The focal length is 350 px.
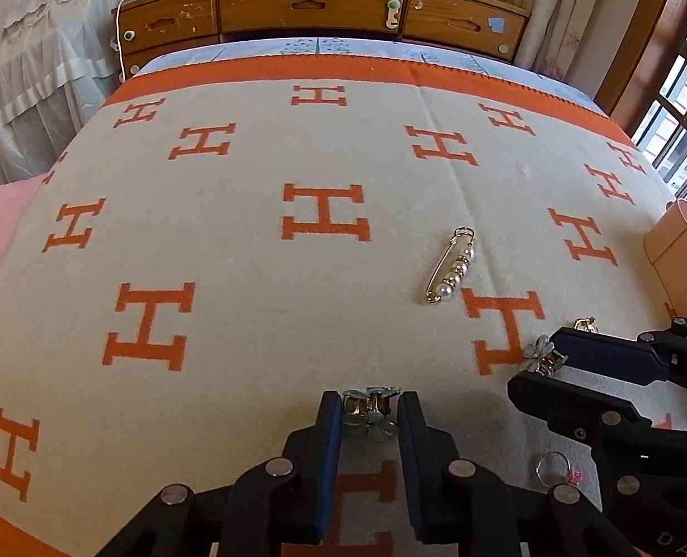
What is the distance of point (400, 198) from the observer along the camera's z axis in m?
0.20

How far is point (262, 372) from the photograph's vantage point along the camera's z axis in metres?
0.13

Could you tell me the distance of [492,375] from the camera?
0.450 feet

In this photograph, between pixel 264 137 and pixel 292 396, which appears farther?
pixel 264 137

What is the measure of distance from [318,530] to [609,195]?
1.053 feet

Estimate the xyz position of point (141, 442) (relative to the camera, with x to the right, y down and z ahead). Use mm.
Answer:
(-86, 65, 113)

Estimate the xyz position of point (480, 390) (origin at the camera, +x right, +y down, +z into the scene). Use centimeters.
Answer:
(5.8, 4.7, 13.3)

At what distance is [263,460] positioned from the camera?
0.375 ft

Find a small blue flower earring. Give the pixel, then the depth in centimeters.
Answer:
(370, 411), 11.9 centimeters

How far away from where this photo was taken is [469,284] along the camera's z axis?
0.16m

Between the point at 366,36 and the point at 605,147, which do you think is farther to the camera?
the point at 366,36

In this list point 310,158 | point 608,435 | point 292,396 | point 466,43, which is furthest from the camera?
point 466,43

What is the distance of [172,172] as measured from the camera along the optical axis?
20.5 centimetres

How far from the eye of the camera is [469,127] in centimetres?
25.6

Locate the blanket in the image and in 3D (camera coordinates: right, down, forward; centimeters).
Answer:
(232, 329), at (-4.9, 2.1, 14.4)

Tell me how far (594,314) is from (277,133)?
9.39 inches

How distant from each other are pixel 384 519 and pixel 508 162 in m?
0.25

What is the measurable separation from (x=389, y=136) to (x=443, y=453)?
0.707 ft

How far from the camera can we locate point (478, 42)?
75.0 cm
